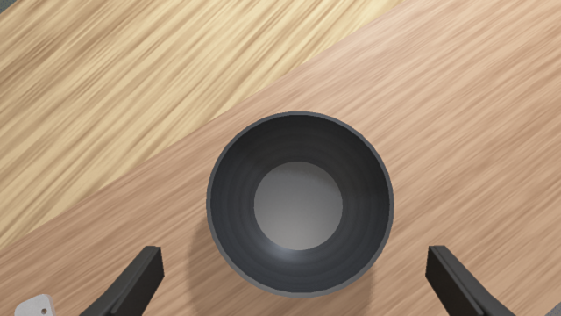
<question>Which has the larger distance to the camera, the spot at pixel (472, 55) or the spot at pixel (241, 282)?</question>
<answer>The spot at pixel (472, 55)</answer>
<question>Is the bowl @ (300, 204) at less than 0.12 metres from the camera? Reply YES or NO.</question>
<answer>NO</answer>
<question>What is the direct line distance between the spot at pixel (273, 298) and the bowl @ (300, 204)?</question>
<answer>0.070 metres</answer>
